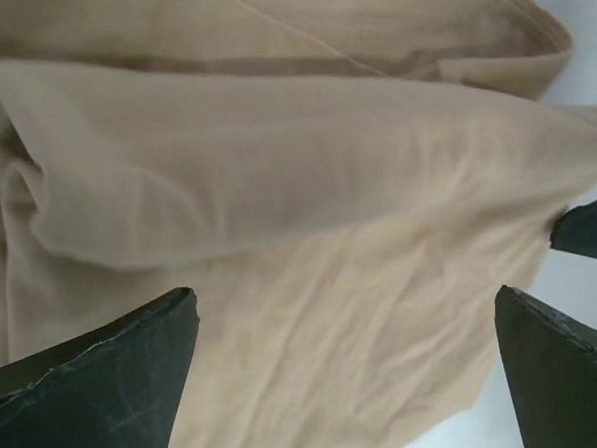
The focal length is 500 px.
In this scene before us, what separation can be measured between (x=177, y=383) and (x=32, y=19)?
11.3cm

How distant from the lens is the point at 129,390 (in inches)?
4.22

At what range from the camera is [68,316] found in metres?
0.15

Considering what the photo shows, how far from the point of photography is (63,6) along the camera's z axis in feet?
0.52

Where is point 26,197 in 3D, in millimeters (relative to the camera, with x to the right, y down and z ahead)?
(-76, -7, 150)

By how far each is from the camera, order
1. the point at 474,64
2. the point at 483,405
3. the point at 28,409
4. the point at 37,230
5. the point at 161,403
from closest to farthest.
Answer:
the point at 28,409
the point at 161,403
the point at 37,230
the point at 474,64
the point at 483,405

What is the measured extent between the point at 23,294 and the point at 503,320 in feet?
0.46

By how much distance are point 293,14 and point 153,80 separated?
0.210 feet

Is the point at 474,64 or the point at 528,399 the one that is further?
the point at 474,64

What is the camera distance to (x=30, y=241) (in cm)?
15.1

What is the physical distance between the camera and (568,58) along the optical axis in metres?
0.27

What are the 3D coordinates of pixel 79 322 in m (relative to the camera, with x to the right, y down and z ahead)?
(-0.064, 0.029, 0.154)

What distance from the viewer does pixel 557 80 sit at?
0.952 ft

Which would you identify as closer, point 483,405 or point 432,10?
point 432,10

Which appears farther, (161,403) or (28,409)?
(161,403)

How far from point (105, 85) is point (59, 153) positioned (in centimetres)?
2.9

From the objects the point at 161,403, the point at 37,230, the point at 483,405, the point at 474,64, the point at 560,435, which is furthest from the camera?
the point at 483,405

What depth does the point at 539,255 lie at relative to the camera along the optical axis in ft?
0.89

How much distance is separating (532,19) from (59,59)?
0.727 feet

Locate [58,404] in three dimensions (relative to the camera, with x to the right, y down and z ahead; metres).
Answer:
(-0.038, 0.029, 0.083)

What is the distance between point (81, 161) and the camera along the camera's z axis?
0.14 meters

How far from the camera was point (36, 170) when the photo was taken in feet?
0.49

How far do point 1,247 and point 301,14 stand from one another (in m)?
0.13
